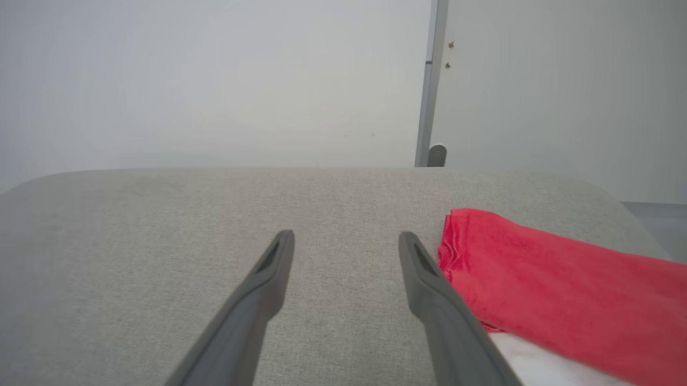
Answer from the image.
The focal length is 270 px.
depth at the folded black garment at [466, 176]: No folded black garment in this image
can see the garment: Yes
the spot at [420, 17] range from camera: 17.7 inches
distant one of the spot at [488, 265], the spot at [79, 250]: The spot at [79, 250]
